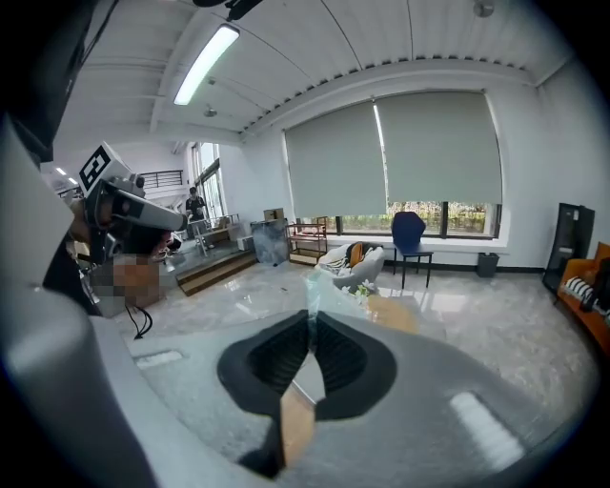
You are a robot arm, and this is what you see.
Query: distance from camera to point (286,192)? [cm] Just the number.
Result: 278.9
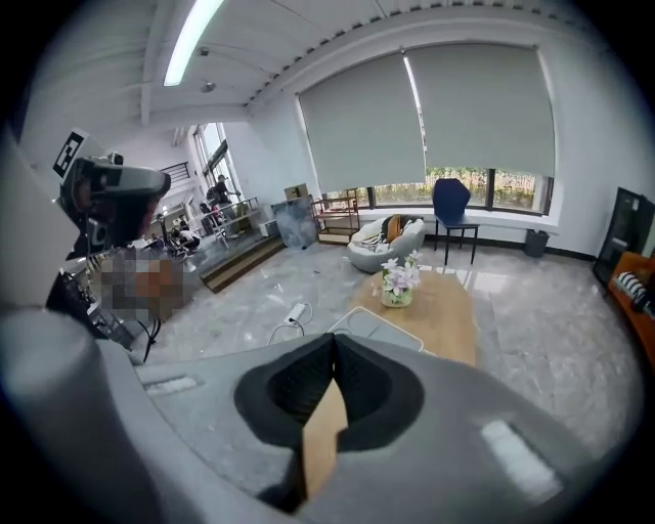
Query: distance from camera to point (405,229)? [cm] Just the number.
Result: 156.8
